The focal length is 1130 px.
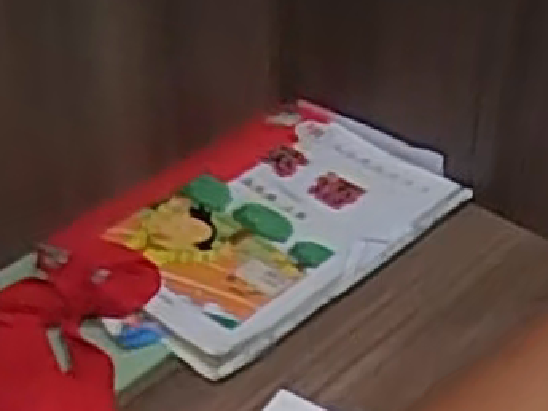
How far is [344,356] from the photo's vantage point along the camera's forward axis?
724mm

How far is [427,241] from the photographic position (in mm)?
798

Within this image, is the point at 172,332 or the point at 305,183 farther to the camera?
the point at 305,183

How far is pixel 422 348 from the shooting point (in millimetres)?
736

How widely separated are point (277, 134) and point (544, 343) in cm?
59.7

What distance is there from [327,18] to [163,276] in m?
0.36

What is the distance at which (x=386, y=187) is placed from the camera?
85.8 cm

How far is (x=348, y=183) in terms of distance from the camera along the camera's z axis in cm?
85.9

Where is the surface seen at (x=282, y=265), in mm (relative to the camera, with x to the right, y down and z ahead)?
(6, 42, 784)

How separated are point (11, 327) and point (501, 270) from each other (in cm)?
33.0

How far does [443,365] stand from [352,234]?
4.79 inches

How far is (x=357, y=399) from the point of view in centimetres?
70.1

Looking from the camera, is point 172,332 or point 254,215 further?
point 254,215

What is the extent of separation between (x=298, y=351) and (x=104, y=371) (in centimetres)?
12.3

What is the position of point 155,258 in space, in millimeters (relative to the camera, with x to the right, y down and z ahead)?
(-81, 36, 771)

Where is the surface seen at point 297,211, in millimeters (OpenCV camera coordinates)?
(17, 4, 825)

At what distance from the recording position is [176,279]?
759mm

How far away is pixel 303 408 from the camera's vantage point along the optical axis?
68.8 centimetres

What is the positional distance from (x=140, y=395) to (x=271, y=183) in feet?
0.70

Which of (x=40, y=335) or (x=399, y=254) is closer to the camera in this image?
(x=40, y=335)

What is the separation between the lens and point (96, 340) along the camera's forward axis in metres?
0.72

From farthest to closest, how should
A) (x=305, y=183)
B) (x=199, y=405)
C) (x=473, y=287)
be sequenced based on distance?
(x=305, y=183) > (x=473, y=287) > (x=199, y=405)

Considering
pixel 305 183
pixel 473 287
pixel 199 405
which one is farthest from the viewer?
pixel 305 183
